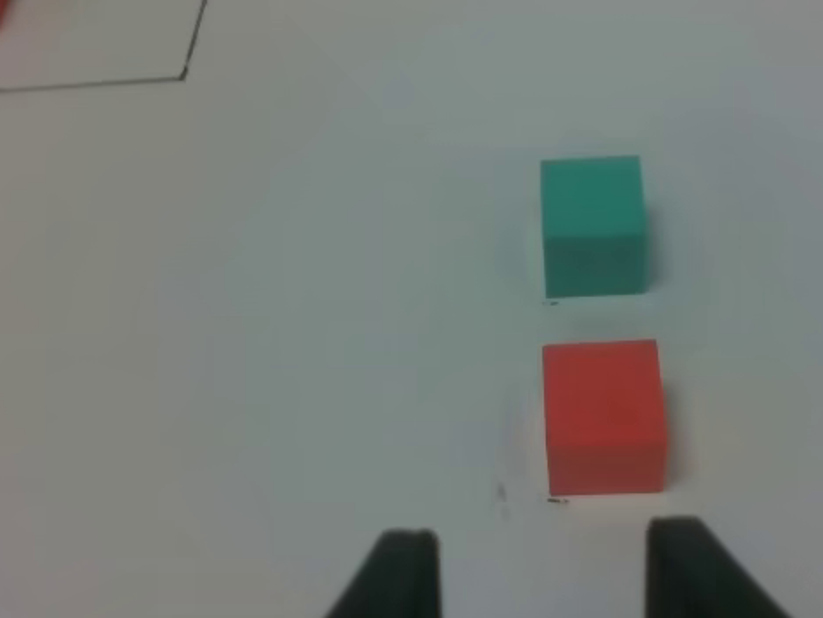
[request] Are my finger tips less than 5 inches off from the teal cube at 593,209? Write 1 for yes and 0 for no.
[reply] 0
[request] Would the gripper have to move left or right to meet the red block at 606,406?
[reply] right
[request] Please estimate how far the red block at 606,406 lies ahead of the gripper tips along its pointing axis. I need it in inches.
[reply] 8.4
